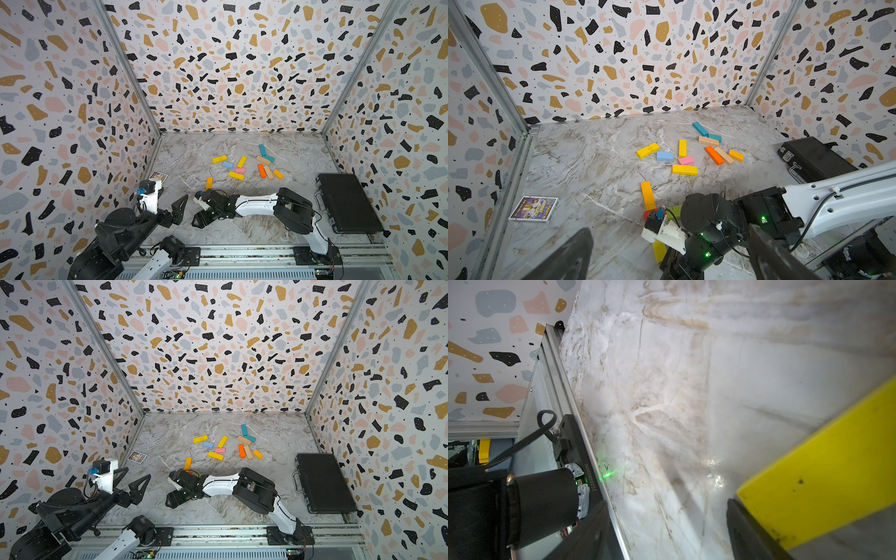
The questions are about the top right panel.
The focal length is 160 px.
| the orange bar @ x=648, y=195 left-right relation to gripper | left |
| axial distance tip to the orange bar @ x=648, y=195 | 29.7 cm |
